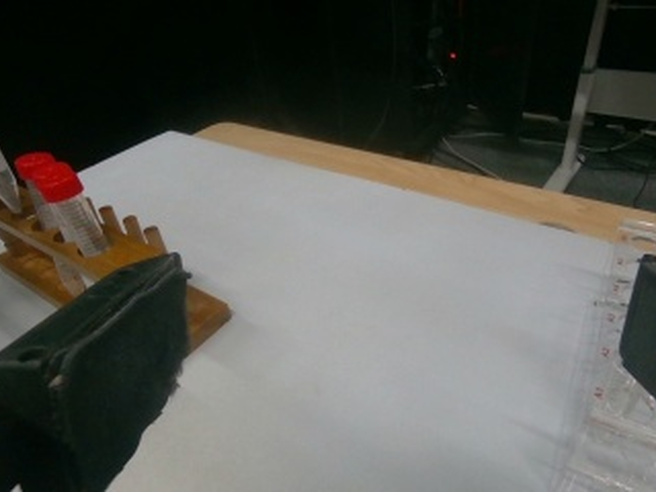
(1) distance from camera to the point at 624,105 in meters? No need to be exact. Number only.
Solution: 1.4
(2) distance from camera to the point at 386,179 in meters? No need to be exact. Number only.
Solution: 0.5
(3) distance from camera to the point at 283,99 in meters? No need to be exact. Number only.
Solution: 1.7
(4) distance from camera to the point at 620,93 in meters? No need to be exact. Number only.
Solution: 1.4
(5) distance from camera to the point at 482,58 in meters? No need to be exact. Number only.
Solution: 1.8
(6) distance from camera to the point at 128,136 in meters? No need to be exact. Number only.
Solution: 1.4
